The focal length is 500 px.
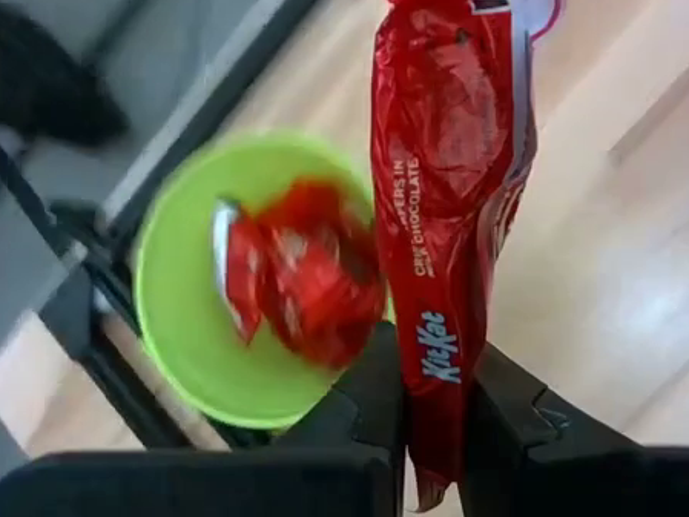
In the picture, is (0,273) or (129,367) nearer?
(129,367)

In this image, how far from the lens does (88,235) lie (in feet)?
1.31

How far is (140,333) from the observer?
1.296ft

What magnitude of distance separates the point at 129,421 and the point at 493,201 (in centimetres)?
39.9

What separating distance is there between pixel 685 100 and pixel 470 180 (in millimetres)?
313

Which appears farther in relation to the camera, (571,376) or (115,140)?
(115,140)

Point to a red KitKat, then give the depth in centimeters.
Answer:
[445, 209], 6.4 centimeters

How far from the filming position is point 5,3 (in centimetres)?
153.8

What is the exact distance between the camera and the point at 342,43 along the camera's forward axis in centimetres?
37.1

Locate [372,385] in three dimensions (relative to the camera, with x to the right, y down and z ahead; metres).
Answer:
(0.004, 0.020, 0.076)

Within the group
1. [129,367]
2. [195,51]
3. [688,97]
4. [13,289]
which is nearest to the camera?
[688,97]

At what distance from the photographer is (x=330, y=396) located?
73 millimetres

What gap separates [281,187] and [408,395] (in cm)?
23.1

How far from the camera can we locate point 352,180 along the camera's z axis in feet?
0.81

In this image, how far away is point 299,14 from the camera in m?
0.38

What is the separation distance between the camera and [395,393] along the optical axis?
0.246 feet

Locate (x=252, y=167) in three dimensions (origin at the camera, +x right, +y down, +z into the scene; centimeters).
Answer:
(-5.0, -5.0, 27.9)

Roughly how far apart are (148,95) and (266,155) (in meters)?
1.40
